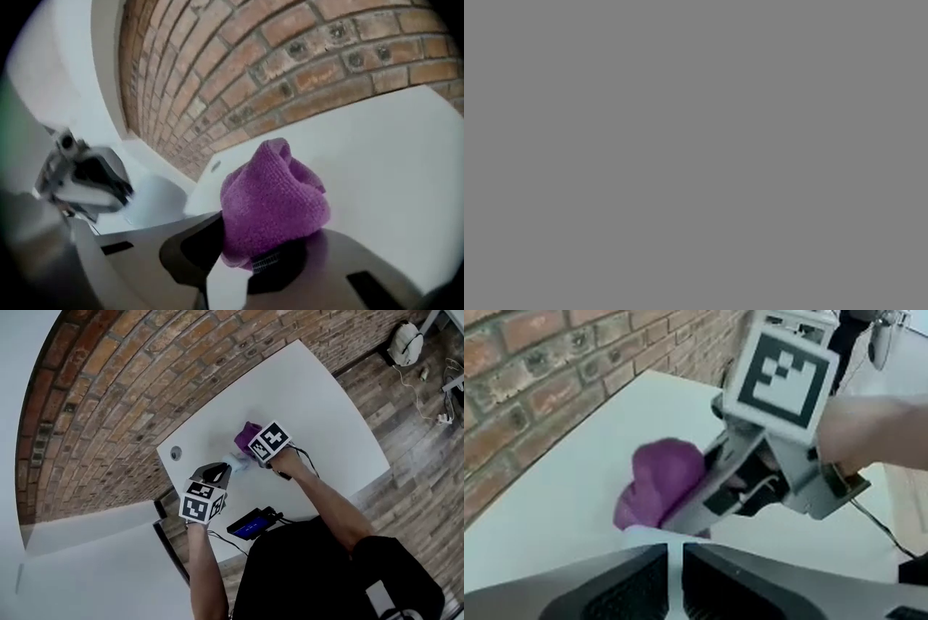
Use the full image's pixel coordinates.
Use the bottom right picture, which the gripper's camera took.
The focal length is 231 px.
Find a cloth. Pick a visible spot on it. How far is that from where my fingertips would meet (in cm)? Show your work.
Where the fingertips would meet: pixel (686, 540), depth ≈ 11.0 cm
Cloth: pixel (662, 482), depth ≈ 20.9 cm
Ahead = object depth - fingertip depth = 20.9 - 11.0 = 9.9 cm
Right of the fingertips ≈ -1.5 cm
Down from the fingertips ≈ -0.9 cm
Distance = sqrt(ahead^2 + right^2 + down^2) = sqrt(9.9^2 + (-1.5)^2 + (-0.9)^2) = 10.1 cm
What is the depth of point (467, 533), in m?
0.269
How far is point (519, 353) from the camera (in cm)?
29.3
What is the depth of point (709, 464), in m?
0.233
